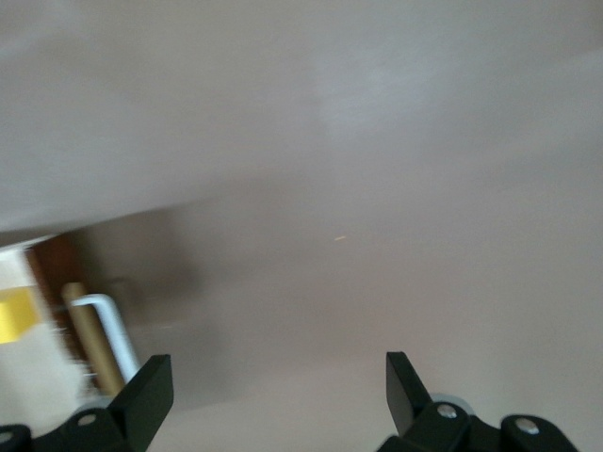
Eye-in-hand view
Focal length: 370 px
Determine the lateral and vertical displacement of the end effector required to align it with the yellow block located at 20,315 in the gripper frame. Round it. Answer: Left 33 cm, then down 8 cm.
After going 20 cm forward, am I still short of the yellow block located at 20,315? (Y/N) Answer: Y.
